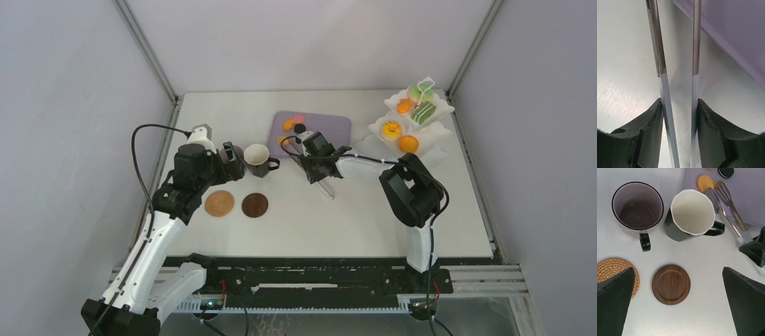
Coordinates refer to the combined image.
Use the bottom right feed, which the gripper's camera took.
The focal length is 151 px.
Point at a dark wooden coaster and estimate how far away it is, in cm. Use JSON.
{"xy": [671, 284], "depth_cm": 34.3}
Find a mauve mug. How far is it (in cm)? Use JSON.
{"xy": [637, 209], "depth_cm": 33.9}
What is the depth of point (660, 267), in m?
0.346
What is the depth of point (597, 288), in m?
0.092
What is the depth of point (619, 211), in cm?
29.8
